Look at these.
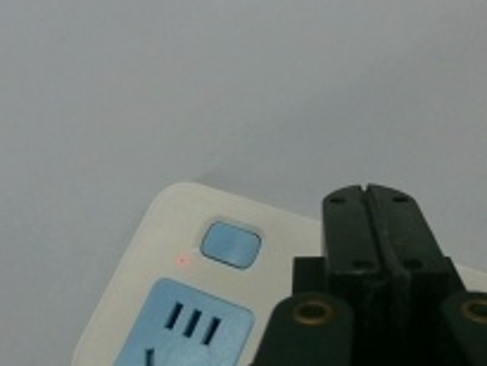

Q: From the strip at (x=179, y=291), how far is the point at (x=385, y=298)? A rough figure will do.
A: Approximately 90 mm.
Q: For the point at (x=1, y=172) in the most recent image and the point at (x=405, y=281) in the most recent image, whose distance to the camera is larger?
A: The more distant is the point at (x=1, y=172) in the most recent image.
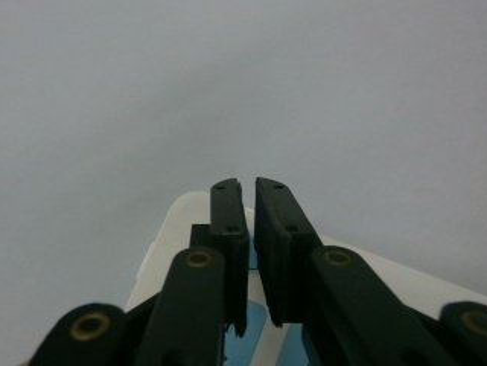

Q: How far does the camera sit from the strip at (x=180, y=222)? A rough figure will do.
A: That's 130 mm.
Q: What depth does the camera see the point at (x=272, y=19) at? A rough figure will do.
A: About 193 mm.
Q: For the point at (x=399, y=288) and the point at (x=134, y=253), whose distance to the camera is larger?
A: The point at (x=134, y=253) is the farther one.
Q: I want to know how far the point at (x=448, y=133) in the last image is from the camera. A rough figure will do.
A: About 166 mm.
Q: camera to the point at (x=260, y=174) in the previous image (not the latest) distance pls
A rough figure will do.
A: Somewhere near 201 mm.
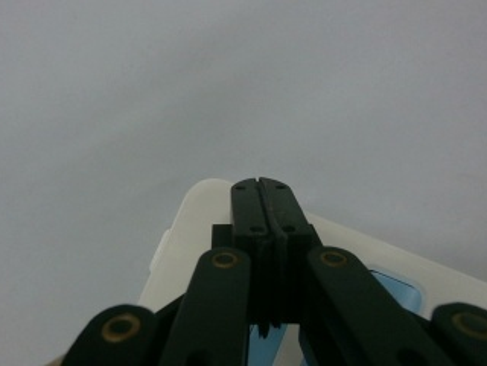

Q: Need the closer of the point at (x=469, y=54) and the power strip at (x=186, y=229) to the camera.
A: The power strip at (x=186, y=229) is nearer the lens.
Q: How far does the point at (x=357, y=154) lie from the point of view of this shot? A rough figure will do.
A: 147 mm from the camera.
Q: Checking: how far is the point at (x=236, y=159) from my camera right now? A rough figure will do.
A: Roughly 153 mm.
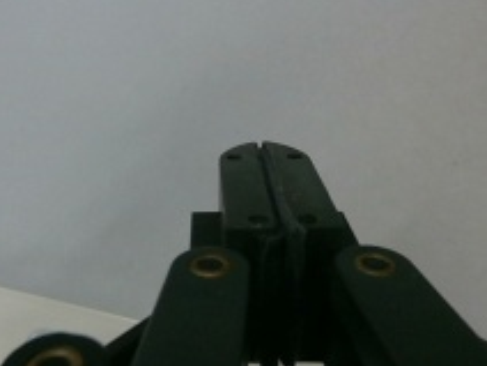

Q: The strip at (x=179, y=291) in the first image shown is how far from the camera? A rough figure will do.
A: Around 157 mm.
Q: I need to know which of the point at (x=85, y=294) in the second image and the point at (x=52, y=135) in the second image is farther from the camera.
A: The point at (x=52, y=135) in the second image, it's more distant.
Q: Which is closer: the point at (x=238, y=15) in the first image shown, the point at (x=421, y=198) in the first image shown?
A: The closer one is the point at (x=421, y=198) in the first image shown.
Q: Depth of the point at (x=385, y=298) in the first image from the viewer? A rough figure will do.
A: About 78 mm.
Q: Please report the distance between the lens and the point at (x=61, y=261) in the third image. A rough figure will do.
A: Close to 152 mm.
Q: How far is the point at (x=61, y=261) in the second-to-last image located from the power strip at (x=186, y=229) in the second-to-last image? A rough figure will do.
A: Straight line: 76 mm.
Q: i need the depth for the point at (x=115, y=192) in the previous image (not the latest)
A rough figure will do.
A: Approximately 156 mm.
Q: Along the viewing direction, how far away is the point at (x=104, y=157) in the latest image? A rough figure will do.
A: About 196 mm from the camera.
